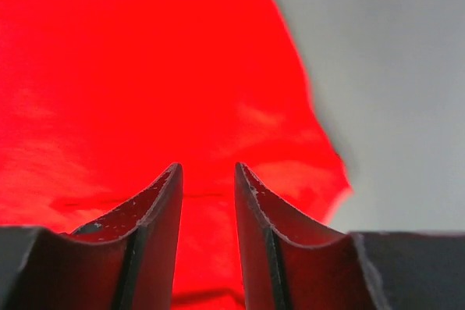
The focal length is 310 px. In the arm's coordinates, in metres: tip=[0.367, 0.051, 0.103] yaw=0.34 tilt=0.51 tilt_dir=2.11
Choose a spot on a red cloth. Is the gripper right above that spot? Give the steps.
Red cloth: at (126, 56)
Spot straight below the gripper: (221, 110)
Gap right in the image ~ -0.069 m
Gap up in the image ~ 0.038 m
Image right, in the arm's axes = (cos(yaw), sin(yaw)) = (cos(0.34), sin(0.34)) = (0.943, 0.333)
Image up, in the arm's axes = (-sin(yaw), cos(yaw)) = (-0.333, 0.943)
Move = gap right * image right + gap up * image up = -0.069 * (0.943, 0.333) + 0.038 * (-0.333, 0.943) = (-0.078, 0.013) m
New position = tip + move = (0.367, 0.051) + (-0.078, 0.013) = (0.289, 0.064) m
Distance to move = sqrt((-0.078)**2 + 0.013**2) = 0.079 m
Lined up (within 0.02 m)? 0.079 >= 0.02, so no
